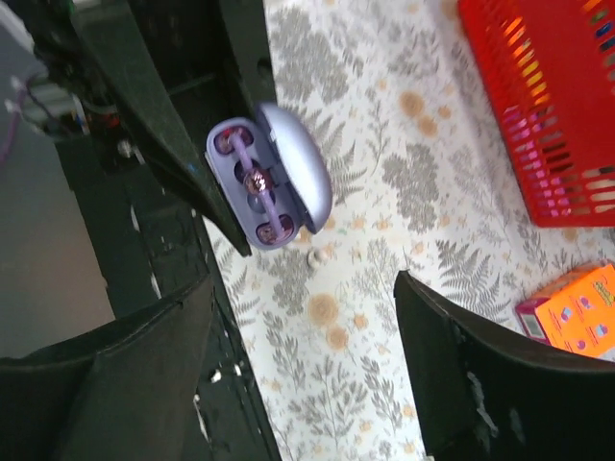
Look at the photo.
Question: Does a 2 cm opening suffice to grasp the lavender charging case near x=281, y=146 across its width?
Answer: No.

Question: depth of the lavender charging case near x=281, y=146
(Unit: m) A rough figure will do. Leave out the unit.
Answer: 0.16

